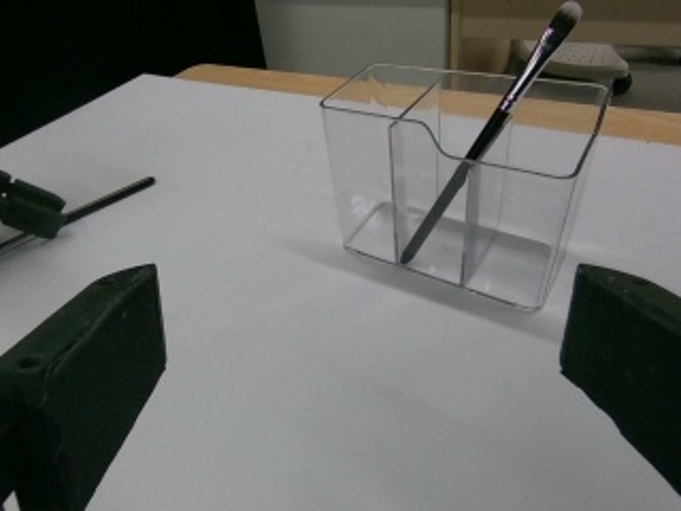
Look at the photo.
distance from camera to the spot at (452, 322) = 25.3 cm.
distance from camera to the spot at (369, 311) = 26.6 cm.
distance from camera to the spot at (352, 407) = 22.1 cm.
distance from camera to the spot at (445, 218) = 24.1 cm.
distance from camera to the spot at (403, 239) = 27.0 cm.
